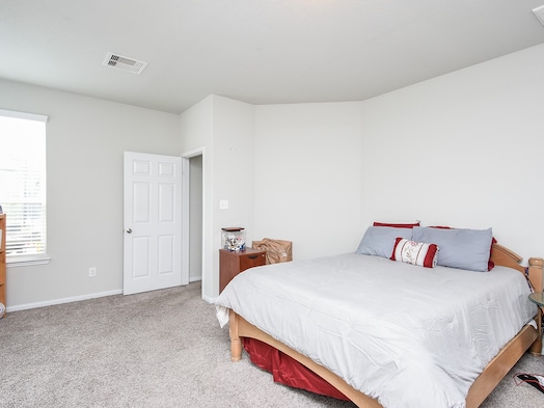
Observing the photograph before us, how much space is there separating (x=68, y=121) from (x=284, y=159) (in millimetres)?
2739

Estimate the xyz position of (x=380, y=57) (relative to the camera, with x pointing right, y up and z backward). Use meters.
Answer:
(1.01, 1.35, -2.78)

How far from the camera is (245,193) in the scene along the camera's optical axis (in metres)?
4.12

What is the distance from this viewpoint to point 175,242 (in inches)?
177

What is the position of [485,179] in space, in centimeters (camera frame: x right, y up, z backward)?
(200, 23, -274)

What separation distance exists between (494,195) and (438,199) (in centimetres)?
51

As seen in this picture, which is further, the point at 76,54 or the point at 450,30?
the point at 76,54

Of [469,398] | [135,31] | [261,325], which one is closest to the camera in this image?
[469,398]

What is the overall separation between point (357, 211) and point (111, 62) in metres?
3.17

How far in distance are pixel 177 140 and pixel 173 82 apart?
1322mm

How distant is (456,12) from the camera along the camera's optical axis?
2113 mm

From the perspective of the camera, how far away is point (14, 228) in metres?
3.58

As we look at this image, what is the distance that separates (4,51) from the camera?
2.82 m

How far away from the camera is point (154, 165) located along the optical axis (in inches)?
170

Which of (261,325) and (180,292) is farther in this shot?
(180,292)

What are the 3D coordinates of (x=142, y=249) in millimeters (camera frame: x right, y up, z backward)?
(-1766, -631, -4217)

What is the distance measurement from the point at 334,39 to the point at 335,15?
13.1 inches

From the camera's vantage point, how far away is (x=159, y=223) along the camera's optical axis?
4.36 meters

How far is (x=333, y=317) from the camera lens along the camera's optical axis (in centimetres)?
157

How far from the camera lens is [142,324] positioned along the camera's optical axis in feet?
10.1

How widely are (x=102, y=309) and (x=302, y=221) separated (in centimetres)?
261

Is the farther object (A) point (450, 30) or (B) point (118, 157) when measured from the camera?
(B) point (118, 157)

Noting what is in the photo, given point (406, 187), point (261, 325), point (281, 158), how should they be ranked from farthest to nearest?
point (281, 158) → point (406, 187) → point (261, 325)
